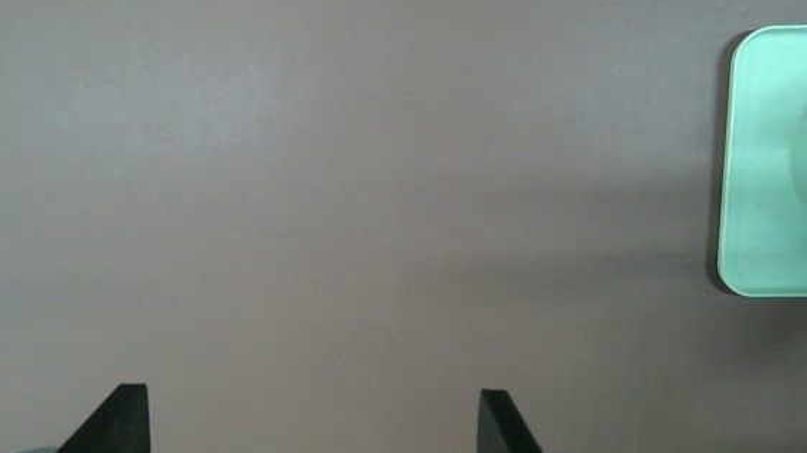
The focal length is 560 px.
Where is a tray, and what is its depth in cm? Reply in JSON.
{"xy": [764, 176], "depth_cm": 55.2}
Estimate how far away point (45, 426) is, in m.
0.624
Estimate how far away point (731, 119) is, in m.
0.547
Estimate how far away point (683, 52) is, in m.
0.548
